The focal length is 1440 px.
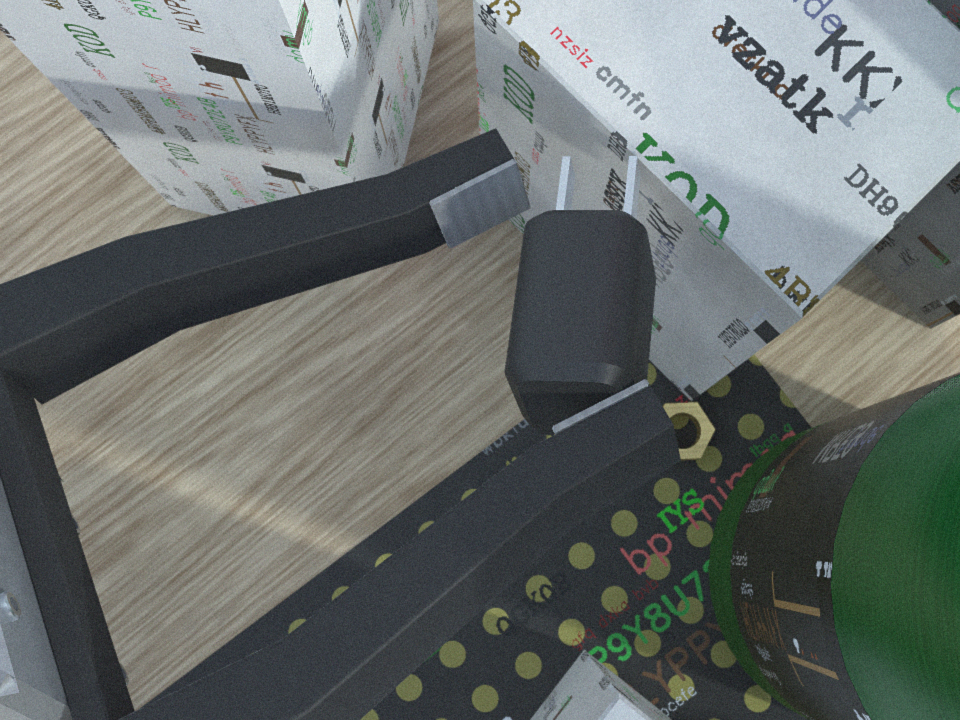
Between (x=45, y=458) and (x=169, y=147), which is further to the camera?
(x=169, y=147)

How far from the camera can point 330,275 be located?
11.07 inches

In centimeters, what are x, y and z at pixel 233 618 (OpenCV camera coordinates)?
(-7.1, 7.5, 41.6)

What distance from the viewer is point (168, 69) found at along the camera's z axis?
11.16 inches

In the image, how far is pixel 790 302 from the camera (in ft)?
0.872

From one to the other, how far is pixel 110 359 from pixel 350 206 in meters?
0.058

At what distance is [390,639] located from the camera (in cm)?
23.0

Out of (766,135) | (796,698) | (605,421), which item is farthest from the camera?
(796,698)

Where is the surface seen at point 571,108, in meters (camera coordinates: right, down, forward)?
(0.018, -0.049, 0.280)

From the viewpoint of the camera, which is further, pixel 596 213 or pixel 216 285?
pixel 216 285

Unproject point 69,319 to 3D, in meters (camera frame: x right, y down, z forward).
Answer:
(-0.077, -0.008, 0.271)

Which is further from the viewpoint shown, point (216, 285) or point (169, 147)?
point (169, 147)

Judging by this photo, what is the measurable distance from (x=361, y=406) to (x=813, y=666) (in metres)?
0.174

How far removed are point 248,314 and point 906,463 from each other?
9.46 inches

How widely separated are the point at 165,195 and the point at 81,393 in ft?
0.210

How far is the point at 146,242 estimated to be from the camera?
0.276m

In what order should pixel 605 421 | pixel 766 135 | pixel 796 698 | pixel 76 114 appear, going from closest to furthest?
pixel 605 421, pixel 766 135, pixel 796 698, pixel 76 114

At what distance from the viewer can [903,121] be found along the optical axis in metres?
0.270

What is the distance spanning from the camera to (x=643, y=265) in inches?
9.91

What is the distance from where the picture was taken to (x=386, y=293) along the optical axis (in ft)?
1.402

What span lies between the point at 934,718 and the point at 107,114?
0.225 meters

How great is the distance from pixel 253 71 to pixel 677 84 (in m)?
0.080

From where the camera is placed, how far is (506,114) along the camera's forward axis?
32.7cm
